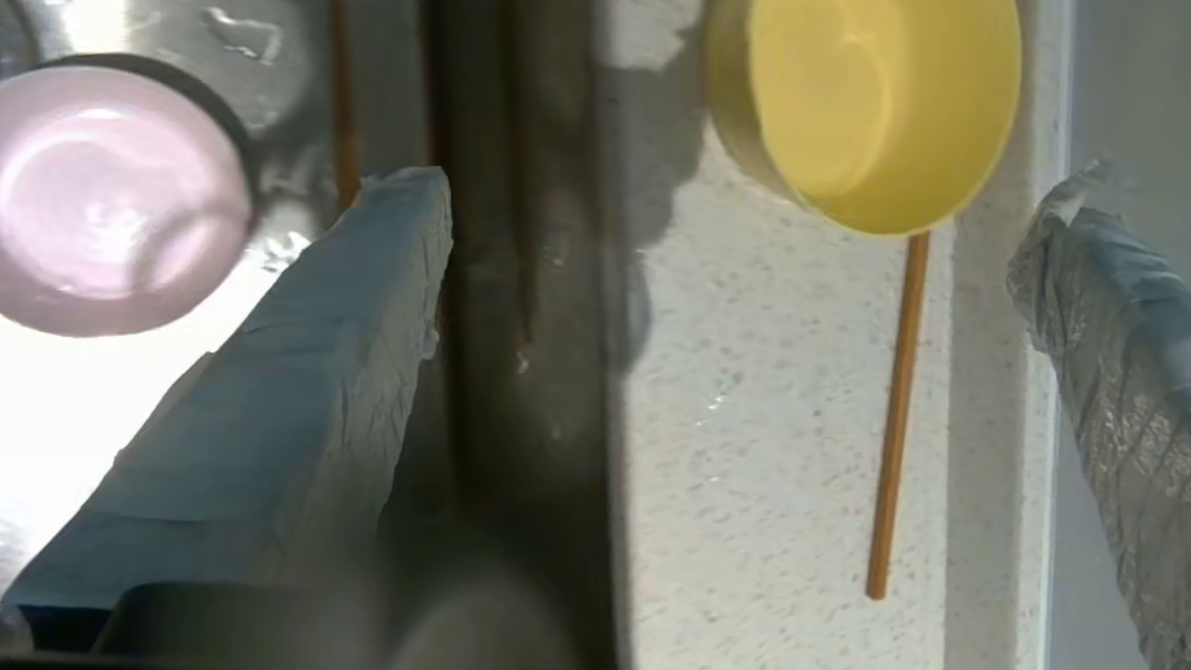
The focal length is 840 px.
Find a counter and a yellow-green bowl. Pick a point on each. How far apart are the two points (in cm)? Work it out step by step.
Counter: at (738, 467), depth ~ 32.7 cm
Yellow-green bowl: at (880, 51), depth ~ 33.0 cm
Gap in the image plane ~ 17.3 cm
Depth gap = 33.0 - 32.7 = 0.3 cm
Total distance = sqrt(gap in the image plane**2 + depth gap**2) = sqrt(17.3**2 + 0.3**2) = 17.3 cm
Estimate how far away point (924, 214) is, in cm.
30.3
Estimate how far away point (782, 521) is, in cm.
33.9
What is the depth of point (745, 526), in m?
0.332
